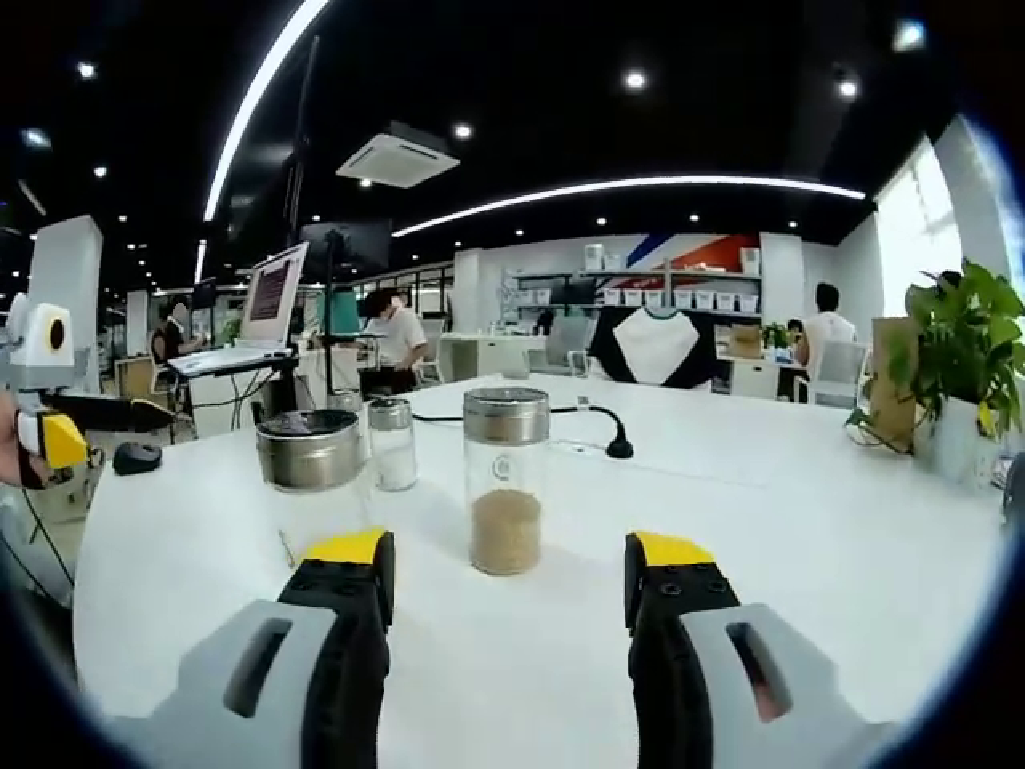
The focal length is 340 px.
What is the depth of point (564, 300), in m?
3.853
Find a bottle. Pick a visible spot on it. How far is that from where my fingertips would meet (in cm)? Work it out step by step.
Where the fingertips would meet: at (537, 521), depth ≈ 12.8 cm
Bottle: at (508, 478), depth ≈ 19.2 cm
Forward = object depth − fingertip depth = 19.2 − 12.8 = 6.4 cm
Right of the fingertips ≈ -1.2 cm
Down from the fingertips ≈ 0.0 cm
Total distance = √(forward² + right² + down²) = √(6.4² + (-1.2)² + 0.0²) = 6.5 cm
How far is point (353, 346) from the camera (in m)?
2.131
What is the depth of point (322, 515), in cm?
12.1
